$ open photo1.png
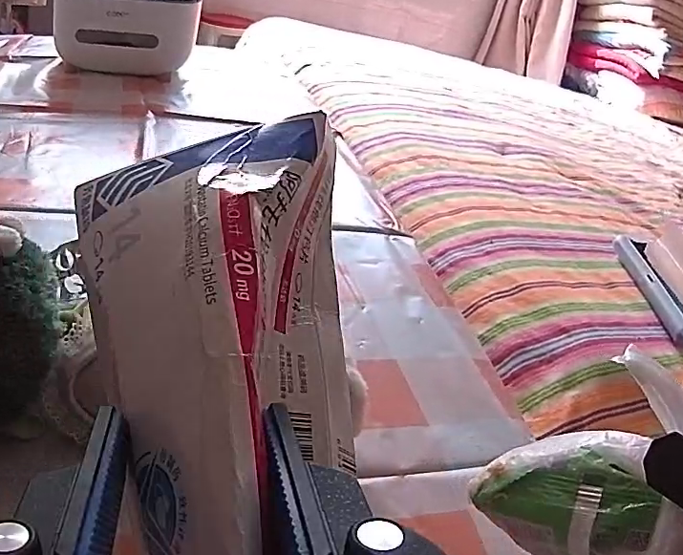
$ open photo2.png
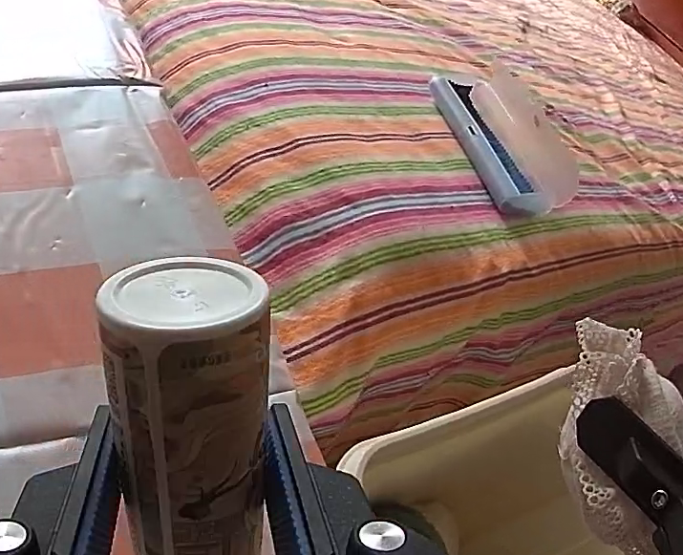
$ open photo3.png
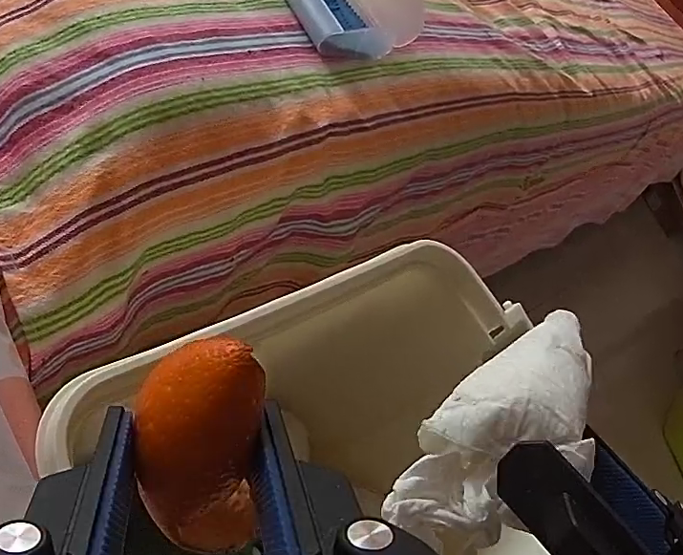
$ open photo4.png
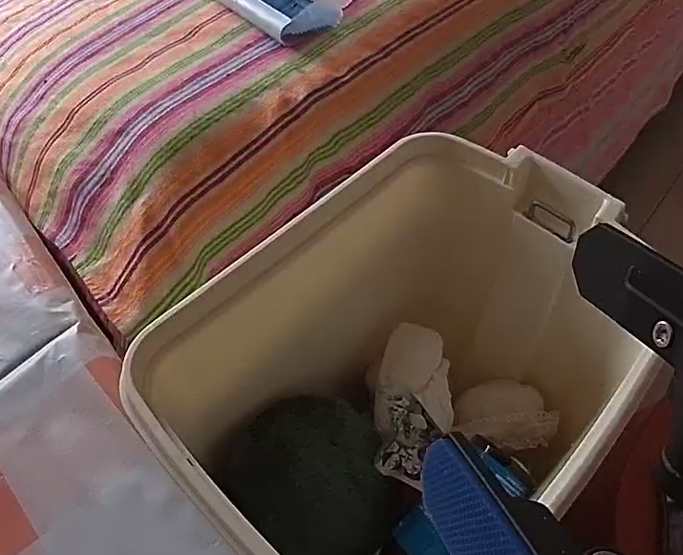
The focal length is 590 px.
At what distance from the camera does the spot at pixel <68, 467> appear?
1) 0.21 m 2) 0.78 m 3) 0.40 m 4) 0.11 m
1
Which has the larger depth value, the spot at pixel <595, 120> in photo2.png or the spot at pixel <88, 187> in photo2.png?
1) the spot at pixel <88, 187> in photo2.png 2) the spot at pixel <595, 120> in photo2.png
2
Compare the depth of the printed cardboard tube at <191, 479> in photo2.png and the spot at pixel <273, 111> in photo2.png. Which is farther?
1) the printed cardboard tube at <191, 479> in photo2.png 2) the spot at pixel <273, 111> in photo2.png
2
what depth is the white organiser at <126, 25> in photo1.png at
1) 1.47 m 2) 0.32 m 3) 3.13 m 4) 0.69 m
4
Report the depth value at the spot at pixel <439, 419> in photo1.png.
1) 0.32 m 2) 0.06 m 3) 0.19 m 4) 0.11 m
1
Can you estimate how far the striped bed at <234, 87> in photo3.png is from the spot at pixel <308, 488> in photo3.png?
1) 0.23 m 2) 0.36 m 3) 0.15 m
1
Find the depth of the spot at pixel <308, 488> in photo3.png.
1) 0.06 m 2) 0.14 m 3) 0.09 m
3
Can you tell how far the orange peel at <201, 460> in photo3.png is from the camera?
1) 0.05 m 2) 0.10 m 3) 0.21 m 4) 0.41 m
2
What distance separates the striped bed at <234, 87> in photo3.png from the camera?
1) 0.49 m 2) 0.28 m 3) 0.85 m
2
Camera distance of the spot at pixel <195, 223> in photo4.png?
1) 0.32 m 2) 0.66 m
1
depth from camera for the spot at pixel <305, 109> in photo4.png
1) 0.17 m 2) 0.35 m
2
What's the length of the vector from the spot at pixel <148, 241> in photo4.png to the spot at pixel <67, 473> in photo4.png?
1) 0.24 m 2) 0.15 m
2
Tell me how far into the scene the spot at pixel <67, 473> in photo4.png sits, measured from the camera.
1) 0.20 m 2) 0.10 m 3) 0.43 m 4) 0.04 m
1
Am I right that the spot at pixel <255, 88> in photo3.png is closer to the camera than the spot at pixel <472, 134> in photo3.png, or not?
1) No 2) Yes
2
